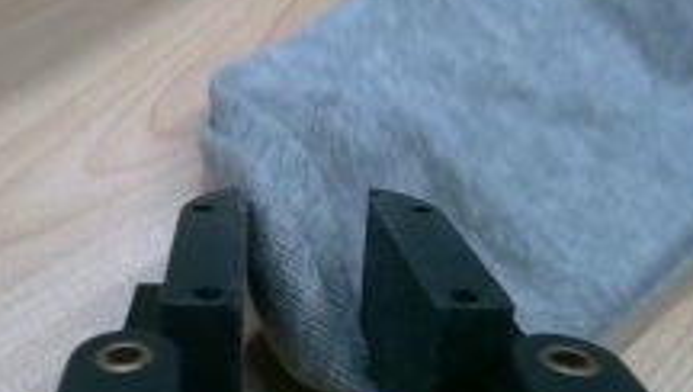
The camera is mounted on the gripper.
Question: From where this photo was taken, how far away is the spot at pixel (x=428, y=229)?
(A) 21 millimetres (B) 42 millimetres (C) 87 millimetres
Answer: (C) 87 millimetres

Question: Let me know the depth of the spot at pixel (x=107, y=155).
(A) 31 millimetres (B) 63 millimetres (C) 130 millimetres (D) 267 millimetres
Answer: (C) 130 millimetres

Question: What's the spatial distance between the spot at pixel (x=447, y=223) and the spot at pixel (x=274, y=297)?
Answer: 25 millimetres

